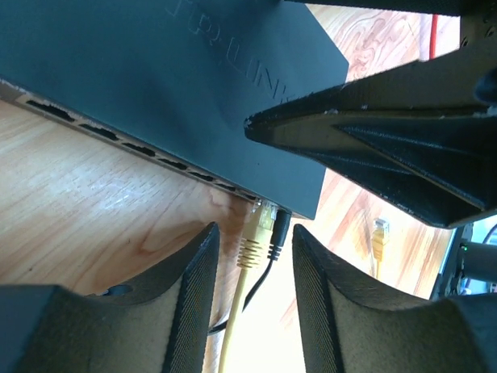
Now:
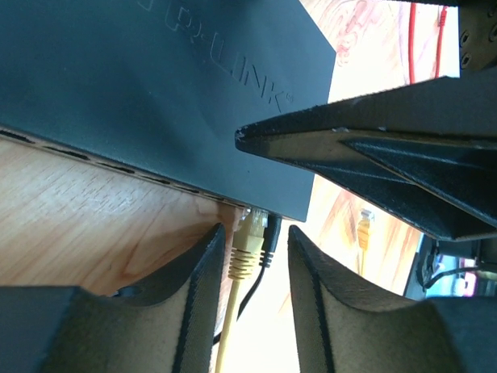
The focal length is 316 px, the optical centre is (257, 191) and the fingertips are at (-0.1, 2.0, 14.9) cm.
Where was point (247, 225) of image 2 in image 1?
[257, 217]
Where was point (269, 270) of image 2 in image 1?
[277, 265]
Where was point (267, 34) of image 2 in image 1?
[280, 42]
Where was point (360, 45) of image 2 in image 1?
[377, 60]
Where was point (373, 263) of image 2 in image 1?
[388, 276]
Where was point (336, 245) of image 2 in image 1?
[348, 253]
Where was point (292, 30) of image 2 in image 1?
[305, 40]
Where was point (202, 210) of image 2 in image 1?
[215, 200]
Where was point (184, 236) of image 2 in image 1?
[197, 223]
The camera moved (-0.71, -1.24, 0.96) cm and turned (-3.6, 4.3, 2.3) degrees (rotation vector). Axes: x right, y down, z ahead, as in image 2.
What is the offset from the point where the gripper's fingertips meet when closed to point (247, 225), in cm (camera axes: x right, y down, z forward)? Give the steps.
Same point in image 1: (257, 217)
Lens distortion: small
With the camera's turn undone = (257, 217) rotated by (3.6, -4.3, -2.3) degrees = (234, 198)
Disparity in y = 198 − 225 = -27 px
Pixels from centre = 198 − 191 = 7 px
Depth = (focal length × move down − pixels from centre × move ahead) ÷ disparity = (316 × (-1.24) − 7 × 0.96) ÷ (-27) = (-391.84 − 6.72) ÷ (-27) = -398.56 ÷ (-27) = 14.8 cm
Right of the camera = (x − centre x) × depth ÷ focal length = (247 − 257) × 14.8 ÷ 316 = -0.5 cm
Down from the camera = (y − centre y) × depth ÷ focal length = (225 − 191) × 14.8 ÷ 316 = 1.6 cm
From the fingertips = (right, down, depth) − fingertips = (-0.5, 1.6, 14.8) − (-0.1, 2.0, 14.9) = (-0.4, -0.4, -0.1) cm
If I closed now, would that point be between the fingertips? yes
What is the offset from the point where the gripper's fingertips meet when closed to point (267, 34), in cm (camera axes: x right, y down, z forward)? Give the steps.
Same point in image 1: (280, 42)
Lens distortion: small
With the camera's turn undone = (280, 42) rotated by (3.6, -4.3, -2.3) degrees = (250, 17)
Disparity in x = 250 − 267 = -17 px
Pixels from centre = 250 − 257 = -7 px
Depth = (focal length × move right − pixels from centre × move ahead) ÷ disparity = (316 × (-0.71) − (-7) × 0.96) ÷ (-17) = (-224.36 − (-6.72)) ÷ (-17) = -217.64 ÷ (-17) = 12.8 cm
Right of the camera = (x − centre x) × depth ÷ focal length = (267 − 257) × 12.8 ÷ 316 = 0.4 cm
Down from the camera = (y − centre y) × depth ÷ focal length = (34 − 191) × 12.8 ÷ 316 = -6.4 cm
From the fingertips = (right, down, depth) − fingertips = (0.4, -6.4, 12.8) − (-0.1, 2.0, 14.9) = (0.5, -8.4, -2.1) cm
If I closed now, would that point be between the fingertips? no
